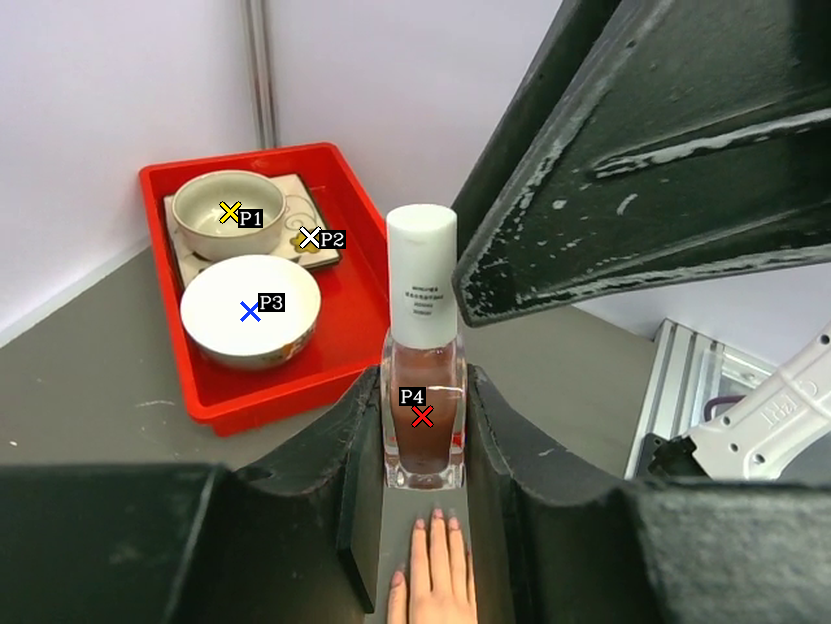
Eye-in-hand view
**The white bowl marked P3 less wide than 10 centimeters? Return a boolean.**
false

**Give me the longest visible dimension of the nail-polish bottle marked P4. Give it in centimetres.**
roughly 7.0 centimeters

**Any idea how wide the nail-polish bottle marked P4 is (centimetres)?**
roughly 1.9 centimeters

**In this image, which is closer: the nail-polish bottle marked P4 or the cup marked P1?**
the nail-polish bottle

